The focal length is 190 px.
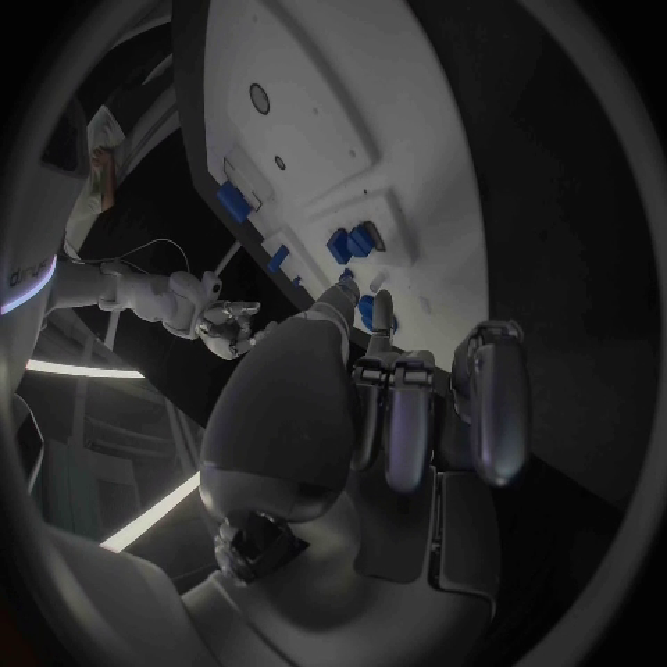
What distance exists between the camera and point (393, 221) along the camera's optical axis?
0.371 ft

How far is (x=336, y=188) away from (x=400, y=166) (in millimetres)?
63

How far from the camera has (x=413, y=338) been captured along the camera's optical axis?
23.9cm

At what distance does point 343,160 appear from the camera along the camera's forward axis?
0.326 feet

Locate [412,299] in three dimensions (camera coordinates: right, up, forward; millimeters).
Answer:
(77, 28, 180)

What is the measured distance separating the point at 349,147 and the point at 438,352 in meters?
0.203

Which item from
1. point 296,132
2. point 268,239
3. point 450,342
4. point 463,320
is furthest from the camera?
point 268,239

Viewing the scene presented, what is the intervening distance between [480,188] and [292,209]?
0.641ft

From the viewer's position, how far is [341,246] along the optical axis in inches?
6.25

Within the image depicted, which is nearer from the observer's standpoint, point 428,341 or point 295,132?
point 295,132

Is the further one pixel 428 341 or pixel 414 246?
pixel 428 341

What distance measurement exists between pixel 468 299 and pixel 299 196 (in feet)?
0.548

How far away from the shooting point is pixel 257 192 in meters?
0.187

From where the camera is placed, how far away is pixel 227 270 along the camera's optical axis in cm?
116.0

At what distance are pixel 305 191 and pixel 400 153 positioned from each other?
0.312ft

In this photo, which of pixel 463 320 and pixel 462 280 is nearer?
pixel 462 280

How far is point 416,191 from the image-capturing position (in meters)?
0.093

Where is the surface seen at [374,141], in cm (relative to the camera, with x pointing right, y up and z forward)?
(2.2, 9.0, 8.5)

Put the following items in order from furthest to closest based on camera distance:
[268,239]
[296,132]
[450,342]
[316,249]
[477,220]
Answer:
[268,239] > [316,249] > [450,342] > [296,132] > [477,220]

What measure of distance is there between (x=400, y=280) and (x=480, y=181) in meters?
0.106

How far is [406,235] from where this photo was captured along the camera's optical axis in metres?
0.121

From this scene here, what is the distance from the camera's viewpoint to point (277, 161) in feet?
0.452

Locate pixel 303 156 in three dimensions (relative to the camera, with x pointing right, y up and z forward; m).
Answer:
(-0.024, 0.108, 0.116)
